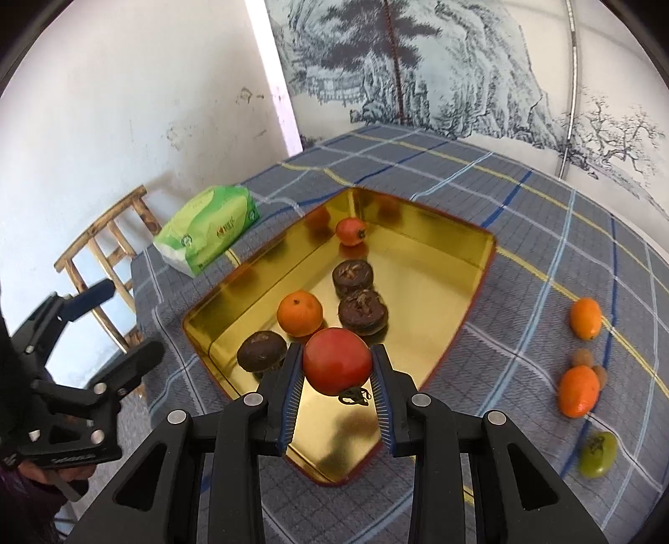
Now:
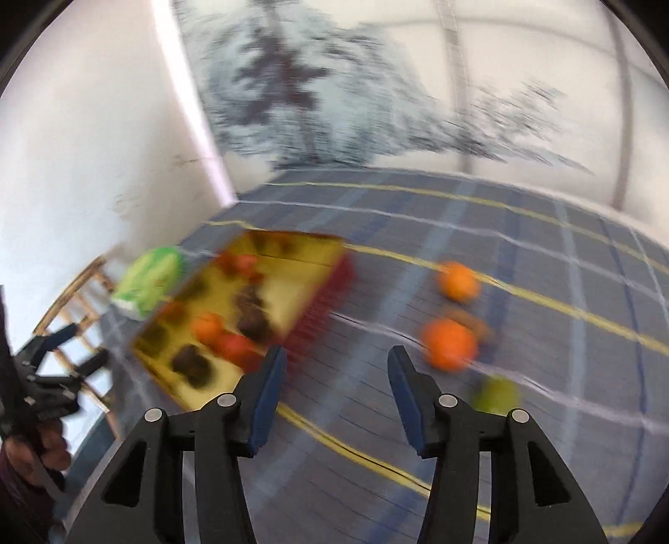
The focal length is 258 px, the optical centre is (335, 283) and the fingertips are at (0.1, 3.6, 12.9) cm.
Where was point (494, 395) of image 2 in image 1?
[602, 454]
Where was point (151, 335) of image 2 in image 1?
[206, 305]
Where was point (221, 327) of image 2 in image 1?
[317, 315]
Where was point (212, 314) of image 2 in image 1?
[305, 294]
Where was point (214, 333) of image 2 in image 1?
[307, 321]
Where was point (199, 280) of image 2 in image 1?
[280, 239]
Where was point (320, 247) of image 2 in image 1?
[454, 232]
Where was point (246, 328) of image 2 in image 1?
[356, 322]
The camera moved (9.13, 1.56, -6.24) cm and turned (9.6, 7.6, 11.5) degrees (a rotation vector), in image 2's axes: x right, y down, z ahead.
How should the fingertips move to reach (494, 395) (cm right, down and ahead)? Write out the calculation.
Same point in image 1: (602, 454)
Lens distortion: too large to triangulate
Depth by eye ≈ 13.8 cm
Right of the camera ≈ 10.8 cm
Down from the camera ≈ 7.6 cm
Offset = (right, down, depth) - fingertips = (10.8, 7.6, 13.8) - (0.1, 3.6, 12.9) = (10.7, 4.0, 0.9) cm
Would closing now pinch that exact spot? no
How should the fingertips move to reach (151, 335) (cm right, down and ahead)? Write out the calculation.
Same point in image 1: (206, 305)
Lens distortion: too large to triangulate
Depth by eye ≈ 24.5 cm
Right of the camera ≈ -21.9 cm
Down from the camera ≈ 6.2 cm
Offset = (right, down, depth) - fingertips = (-21.9, 6.2, 24.5) - (0.1, 3.6, 12.9) = (-22.0, 2.6, 11.6) cm
Would closing now pinch that exact spot? no
